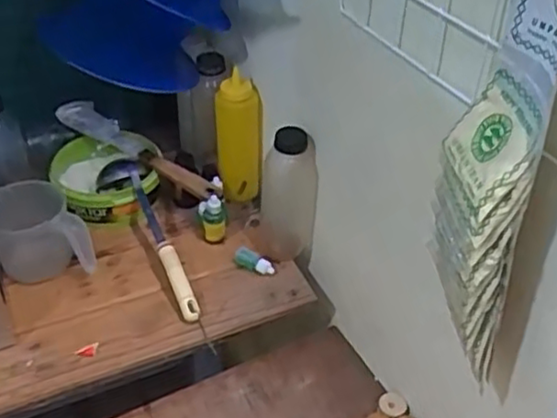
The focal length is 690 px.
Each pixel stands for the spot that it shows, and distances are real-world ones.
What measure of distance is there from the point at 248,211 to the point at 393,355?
0.946 feet

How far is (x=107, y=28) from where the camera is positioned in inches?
37.55

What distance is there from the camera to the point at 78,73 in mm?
995

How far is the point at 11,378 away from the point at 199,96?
476 mm

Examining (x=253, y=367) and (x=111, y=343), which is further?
(x=253, y=367)

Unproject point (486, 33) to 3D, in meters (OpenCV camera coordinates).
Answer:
(0.166, -0.139, 0.544)

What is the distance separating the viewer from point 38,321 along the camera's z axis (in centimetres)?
84.6

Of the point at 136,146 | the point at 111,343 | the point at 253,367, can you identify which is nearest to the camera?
the point at 111,343

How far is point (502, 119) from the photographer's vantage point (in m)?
0.509

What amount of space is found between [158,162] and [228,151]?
10.4 centimetres

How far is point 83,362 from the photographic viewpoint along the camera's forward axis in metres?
0.806

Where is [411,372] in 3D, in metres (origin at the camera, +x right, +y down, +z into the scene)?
(0.168, 0.206, 0.872)

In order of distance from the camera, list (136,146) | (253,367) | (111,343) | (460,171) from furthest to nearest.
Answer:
(136,146) > (253,367) > (111,343) > (460,171)

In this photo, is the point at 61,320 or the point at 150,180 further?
the point at 150,180

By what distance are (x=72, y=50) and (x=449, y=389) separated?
697mm

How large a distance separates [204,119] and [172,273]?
0.938 ft

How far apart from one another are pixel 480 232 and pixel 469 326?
105mm

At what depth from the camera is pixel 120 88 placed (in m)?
0.976

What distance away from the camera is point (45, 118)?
1103mm

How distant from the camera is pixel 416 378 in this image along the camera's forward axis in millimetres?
866

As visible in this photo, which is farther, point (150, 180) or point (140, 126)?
point (140, 126)

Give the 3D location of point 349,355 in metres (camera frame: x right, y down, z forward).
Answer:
(0.095, 0.197, 0.931)

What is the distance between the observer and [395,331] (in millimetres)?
908
